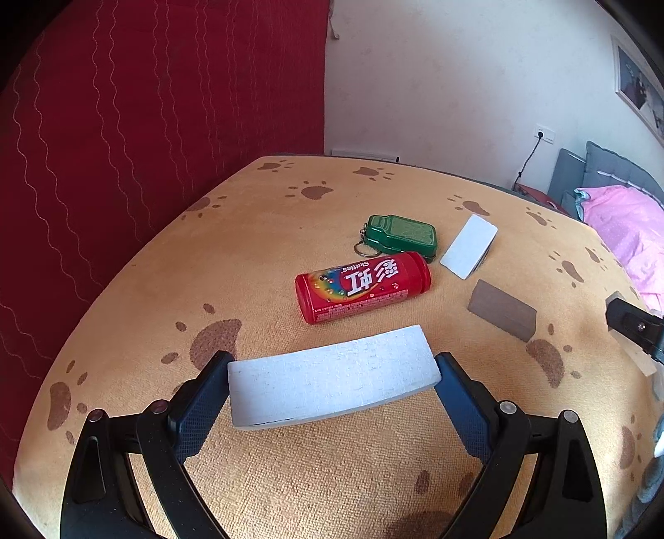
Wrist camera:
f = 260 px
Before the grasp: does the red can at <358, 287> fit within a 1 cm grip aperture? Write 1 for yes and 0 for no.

0

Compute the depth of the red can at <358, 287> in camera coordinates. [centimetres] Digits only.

15.6

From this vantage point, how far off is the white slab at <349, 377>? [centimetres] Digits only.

9.9

